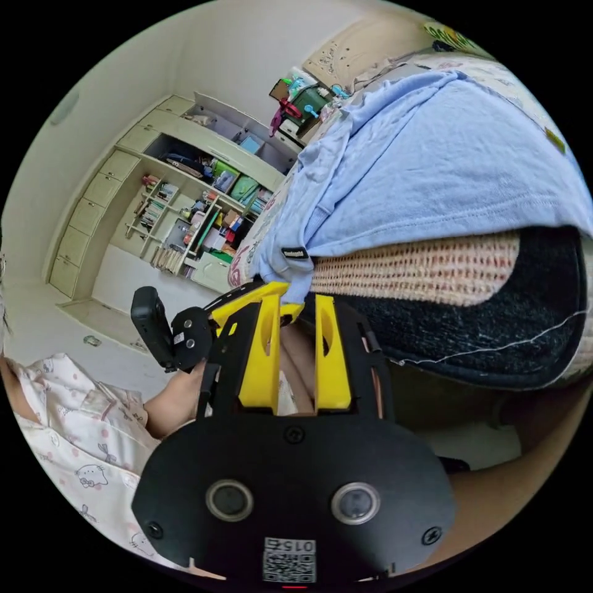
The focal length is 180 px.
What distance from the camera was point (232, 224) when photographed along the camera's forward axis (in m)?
5.154

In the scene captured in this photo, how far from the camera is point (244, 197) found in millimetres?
5048

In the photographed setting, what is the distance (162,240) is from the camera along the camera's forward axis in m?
4.591

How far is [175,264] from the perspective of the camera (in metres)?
4.527

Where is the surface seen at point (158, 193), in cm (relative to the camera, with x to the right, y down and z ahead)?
(-468.7, -368.6, 410.3)

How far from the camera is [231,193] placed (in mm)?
4888

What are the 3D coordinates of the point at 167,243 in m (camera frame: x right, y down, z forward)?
(-4.171, -1.908, 4.519)

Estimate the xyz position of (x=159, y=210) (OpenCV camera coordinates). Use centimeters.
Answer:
(-454.7, -304.7, 421.4)

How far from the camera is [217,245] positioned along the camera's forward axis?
5.413m

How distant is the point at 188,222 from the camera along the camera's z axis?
4816 mm

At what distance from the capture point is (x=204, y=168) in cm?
417.5

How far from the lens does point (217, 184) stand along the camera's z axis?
4512 millimetres
